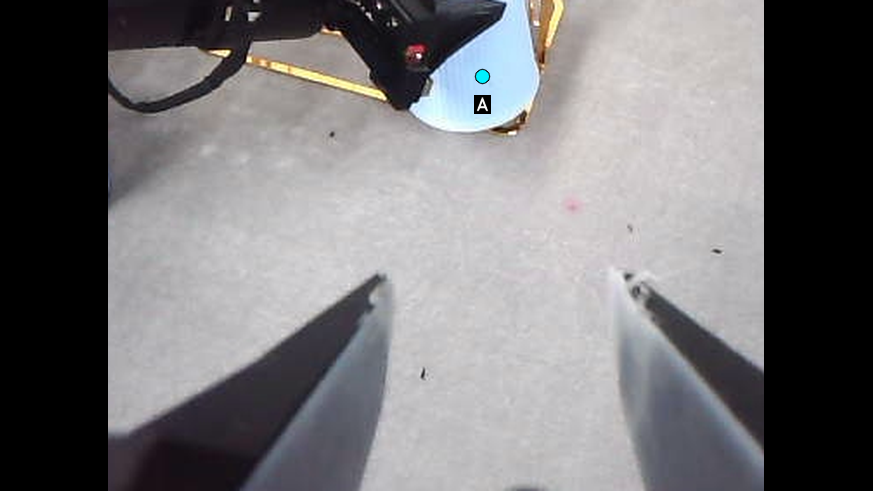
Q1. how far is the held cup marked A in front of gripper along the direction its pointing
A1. Along the gripper's pointing direction, the held cup marked A lies ahead of the fingertips by 28.8 centimetres.

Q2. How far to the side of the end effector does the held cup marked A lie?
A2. The lateral offset of the held cup marked A from the gripper fingertips is 1.7 centimetres left.

